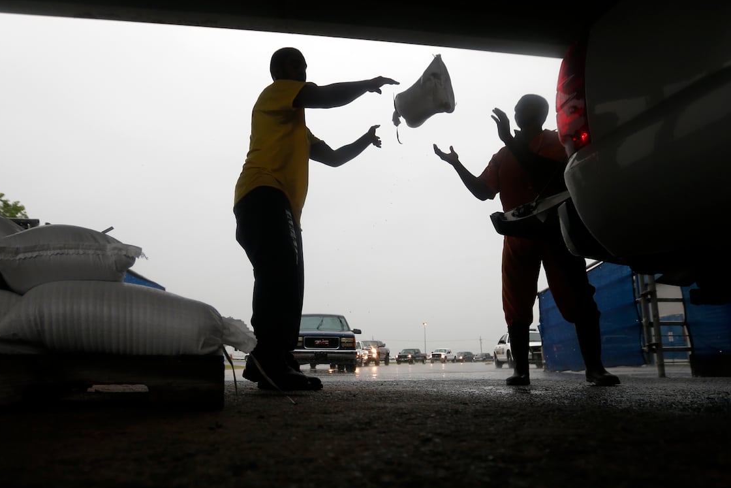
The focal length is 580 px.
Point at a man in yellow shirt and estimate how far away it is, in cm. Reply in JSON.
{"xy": [284, 209], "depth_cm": 281.6}
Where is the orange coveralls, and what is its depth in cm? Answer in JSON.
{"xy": [536, 251], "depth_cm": 326.5}
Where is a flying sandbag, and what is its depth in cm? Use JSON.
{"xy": [425, 96], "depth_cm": 320.8}
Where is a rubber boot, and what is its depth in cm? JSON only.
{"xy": [593, 353], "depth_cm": 327.7}
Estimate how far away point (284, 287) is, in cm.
279.2
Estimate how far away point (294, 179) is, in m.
2.925
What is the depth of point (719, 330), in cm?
469.3
